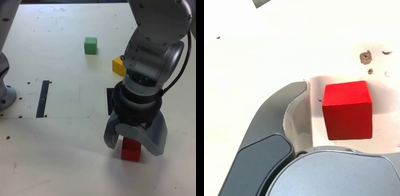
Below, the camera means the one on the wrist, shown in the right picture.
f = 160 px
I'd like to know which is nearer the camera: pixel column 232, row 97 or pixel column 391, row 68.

Pixel column 391, row 68

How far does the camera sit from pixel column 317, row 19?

Approx. 12.9 cm

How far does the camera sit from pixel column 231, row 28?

Approx. 15.3 cm

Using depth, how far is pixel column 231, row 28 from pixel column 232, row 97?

Approx. 8.1 cm

